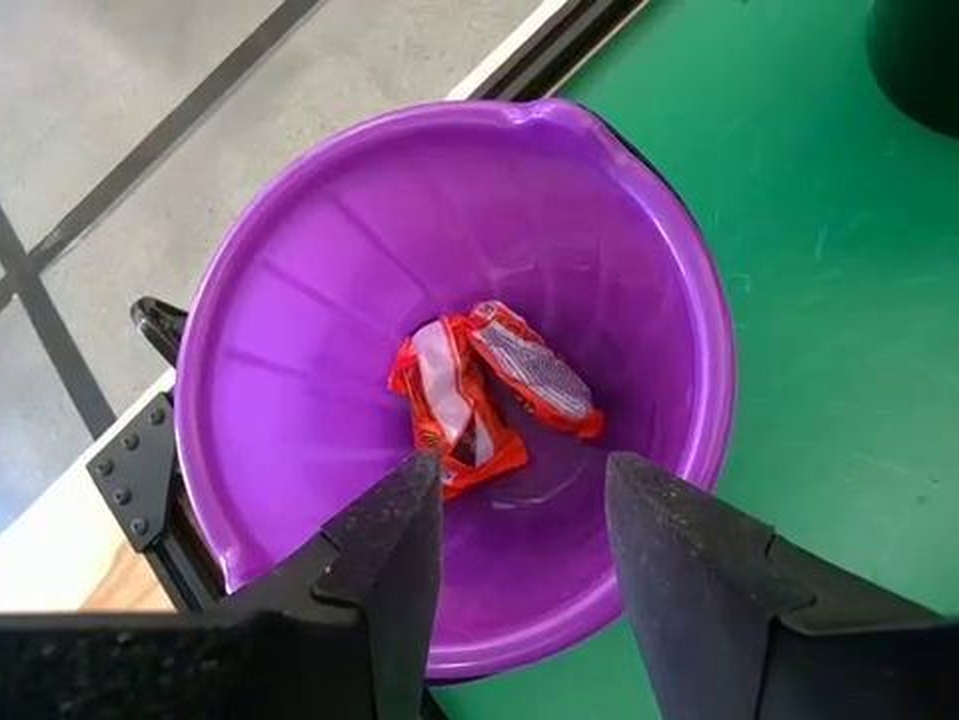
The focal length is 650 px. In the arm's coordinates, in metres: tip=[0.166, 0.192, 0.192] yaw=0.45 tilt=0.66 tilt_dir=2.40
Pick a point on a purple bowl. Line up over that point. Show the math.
Purple bowl: pixel (304, 341)
Going straight down, the gripper lands at: (610, 512)
Offset right in the image: about -0.105 m
Offset up in the image: about 0.062 m
Image right, in the arm's axes = (cos(yaw), sin(yaw)) = (cos(0.45), sin(0.45)) = (0.900, 0.435)
Image up, in the arm's axes = (-sin(yaw), cos(yaw)) = (-0.435, 0.900)
Move = offset right * image right + offset up * image up = -0.105 * (0.900, 0.435) + 0.062 * (-0.435, 0.900) = (-0.121, 0.010) m
Goal = tip + move = (0.166, 0.192) + (-0.121, 0.010) = (0.045, 0.202) m
Length of the move = sqrt((-0.121)^2 + 0.010^2) = 0.121 m
Lined up already (within 0.02 m)? 0.121 >= 0.02, so no
